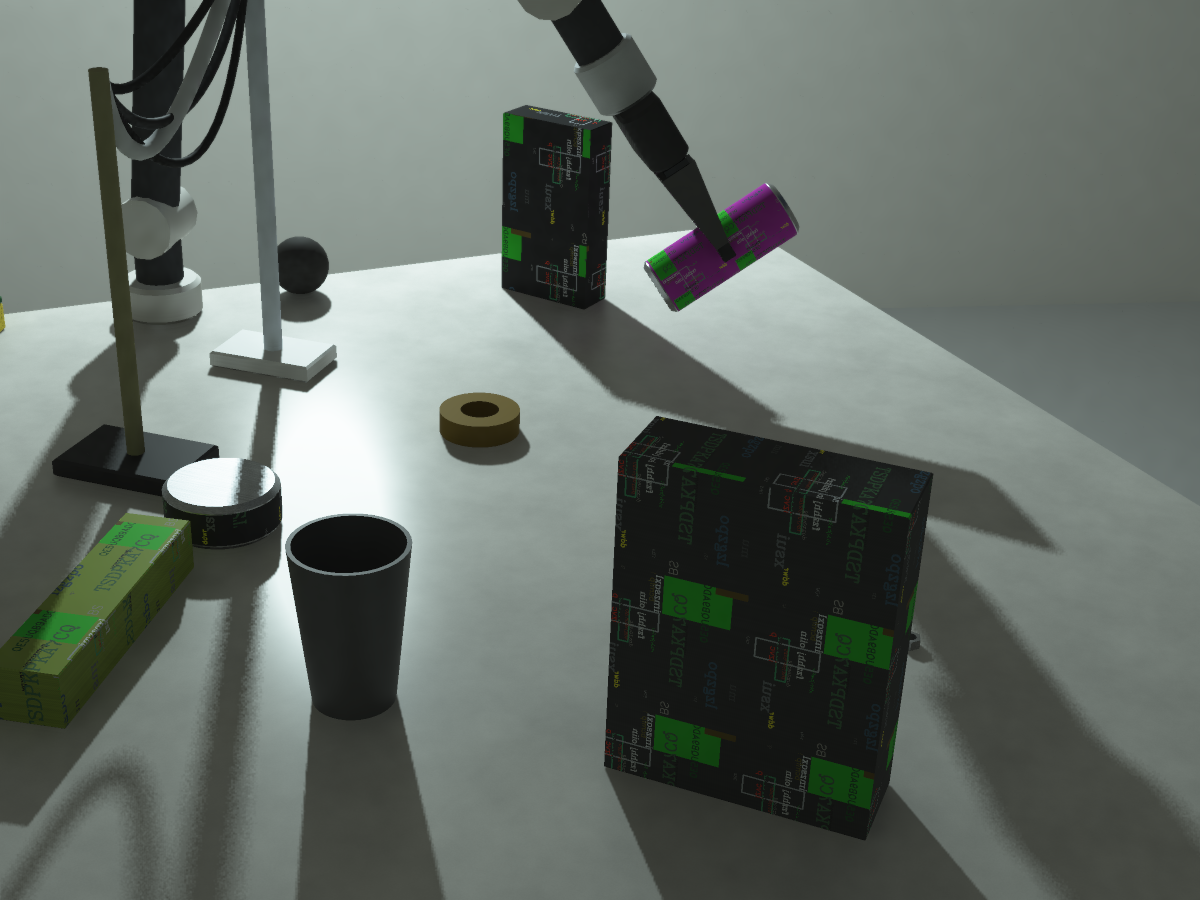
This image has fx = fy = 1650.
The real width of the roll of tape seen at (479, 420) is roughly seven centimetres.
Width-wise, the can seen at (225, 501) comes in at eight centimetres.
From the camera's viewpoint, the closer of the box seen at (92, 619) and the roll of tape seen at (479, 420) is the box.
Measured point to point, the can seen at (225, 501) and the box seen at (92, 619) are seventeen centimetres apart.
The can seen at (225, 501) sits one hundred eighteen centimetres from the camera.
